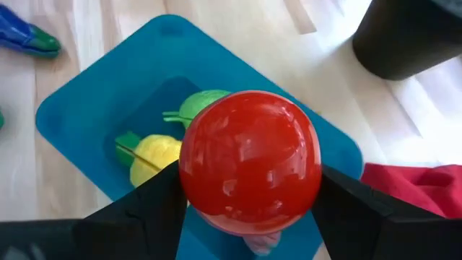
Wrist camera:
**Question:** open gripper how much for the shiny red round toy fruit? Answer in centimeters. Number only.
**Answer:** 5.0

